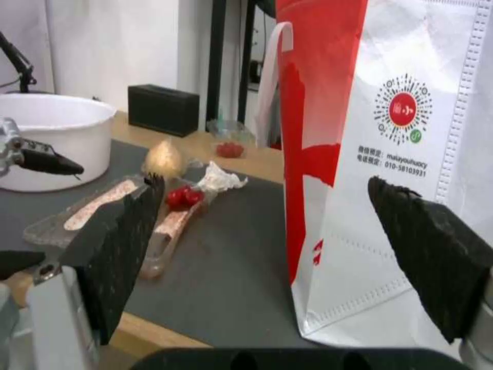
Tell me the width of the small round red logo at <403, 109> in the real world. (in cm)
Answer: 2.2
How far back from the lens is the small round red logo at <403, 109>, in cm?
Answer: 21.9
